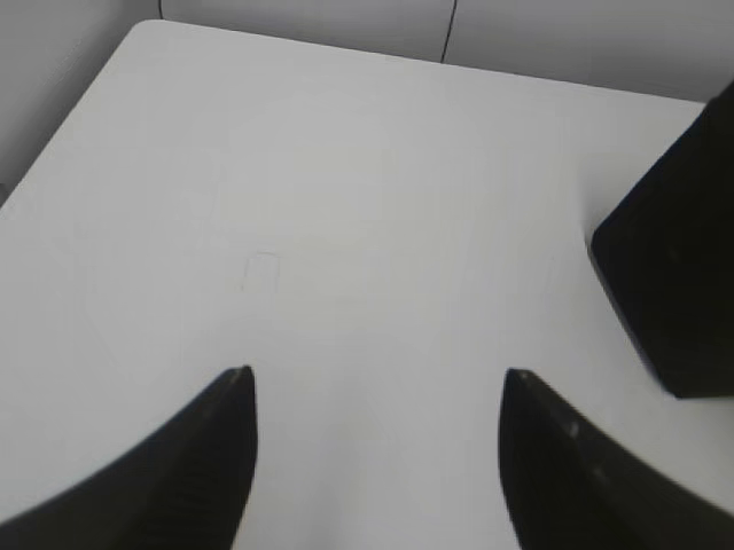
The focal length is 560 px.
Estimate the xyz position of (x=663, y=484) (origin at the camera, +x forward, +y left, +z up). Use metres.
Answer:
(0.078, -0.040, -0.031)

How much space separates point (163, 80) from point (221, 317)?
11.47 inches

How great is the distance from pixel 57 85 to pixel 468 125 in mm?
383

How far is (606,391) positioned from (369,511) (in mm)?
175

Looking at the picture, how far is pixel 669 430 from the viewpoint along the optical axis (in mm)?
357

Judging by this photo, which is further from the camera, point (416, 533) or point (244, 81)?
point (244, 81)

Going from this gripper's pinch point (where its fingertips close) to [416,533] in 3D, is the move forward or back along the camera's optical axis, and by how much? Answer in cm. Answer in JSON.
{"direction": "forward", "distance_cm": 18.0}

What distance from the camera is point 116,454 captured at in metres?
0.310

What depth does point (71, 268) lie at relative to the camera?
15.15 inches

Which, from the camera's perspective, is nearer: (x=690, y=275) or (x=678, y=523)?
(x=678, y=523)

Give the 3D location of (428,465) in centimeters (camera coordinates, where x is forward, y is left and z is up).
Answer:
(32.5, -3.3, -11.9)

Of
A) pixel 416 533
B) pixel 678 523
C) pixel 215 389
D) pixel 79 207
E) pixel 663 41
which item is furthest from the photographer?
pixel 663 41

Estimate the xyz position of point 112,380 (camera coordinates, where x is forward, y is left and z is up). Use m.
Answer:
(0.336, 0.152, -0.072)

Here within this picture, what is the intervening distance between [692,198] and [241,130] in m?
0.362

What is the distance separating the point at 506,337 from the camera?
0.391m

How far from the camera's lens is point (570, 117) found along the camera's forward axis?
586mm

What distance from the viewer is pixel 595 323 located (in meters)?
0.407

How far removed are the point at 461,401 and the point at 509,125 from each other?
1.050 feet

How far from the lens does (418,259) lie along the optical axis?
1.412 feet

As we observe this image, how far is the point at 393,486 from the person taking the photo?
1.034ft

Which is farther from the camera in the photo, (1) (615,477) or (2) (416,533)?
(2) (416,533)

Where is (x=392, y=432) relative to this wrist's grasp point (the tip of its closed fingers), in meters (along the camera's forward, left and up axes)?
(0.216, -0.011, -0.071)

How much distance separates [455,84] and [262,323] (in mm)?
369

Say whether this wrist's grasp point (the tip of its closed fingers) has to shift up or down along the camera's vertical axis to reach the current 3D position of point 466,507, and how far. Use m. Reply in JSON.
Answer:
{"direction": "down", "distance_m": 0.104}

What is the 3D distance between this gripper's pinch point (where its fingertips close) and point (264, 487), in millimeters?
219

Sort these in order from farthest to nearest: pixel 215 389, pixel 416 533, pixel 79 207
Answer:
pixel 79 207
pixel 416 533
pixel 215 389

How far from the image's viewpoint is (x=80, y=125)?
0.486 metres
